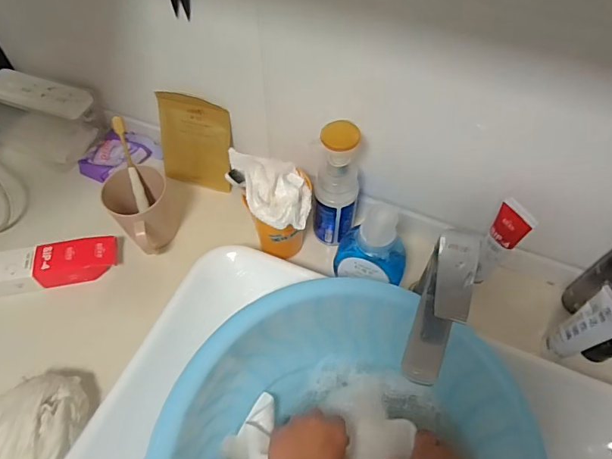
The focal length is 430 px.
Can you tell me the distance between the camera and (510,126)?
0.54 m

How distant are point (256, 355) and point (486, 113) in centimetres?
40.8

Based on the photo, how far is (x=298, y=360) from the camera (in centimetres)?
53.5

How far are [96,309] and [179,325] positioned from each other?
0.20 m

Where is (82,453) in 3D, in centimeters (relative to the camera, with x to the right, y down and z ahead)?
(-22.6, 22.6, 44.1)

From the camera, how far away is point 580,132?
49.2 cm

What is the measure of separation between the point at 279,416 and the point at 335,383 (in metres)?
0.08

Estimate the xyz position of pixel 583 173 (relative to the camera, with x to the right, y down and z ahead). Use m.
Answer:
(0.322, -0.066, 0.506)

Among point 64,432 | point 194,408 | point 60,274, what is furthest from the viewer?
point 60,274

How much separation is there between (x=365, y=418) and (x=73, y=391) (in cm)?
32.9

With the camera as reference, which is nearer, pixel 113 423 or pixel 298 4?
pixel 113 423

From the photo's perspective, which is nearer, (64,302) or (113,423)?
(113,423)

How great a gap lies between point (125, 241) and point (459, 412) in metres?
0.49

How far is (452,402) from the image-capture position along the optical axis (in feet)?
1.66

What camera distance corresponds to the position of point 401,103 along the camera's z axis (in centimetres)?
58.0

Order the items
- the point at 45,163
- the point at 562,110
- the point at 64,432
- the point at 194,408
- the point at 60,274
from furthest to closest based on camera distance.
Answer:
the point at 45,163 → the point at 60,274 → the point at 562,110 → the point at 64,432 → the point at 194,408

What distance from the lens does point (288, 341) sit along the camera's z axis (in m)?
0.50

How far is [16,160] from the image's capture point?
706mm

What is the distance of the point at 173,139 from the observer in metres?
0.65

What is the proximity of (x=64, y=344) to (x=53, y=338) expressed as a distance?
0.062 ft

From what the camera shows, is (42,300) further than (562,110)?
Yes

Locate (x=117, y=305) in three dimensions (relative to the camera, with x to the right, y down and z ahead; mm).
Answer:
(-281, 113, 644)

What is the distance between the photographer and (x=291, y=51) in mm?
551
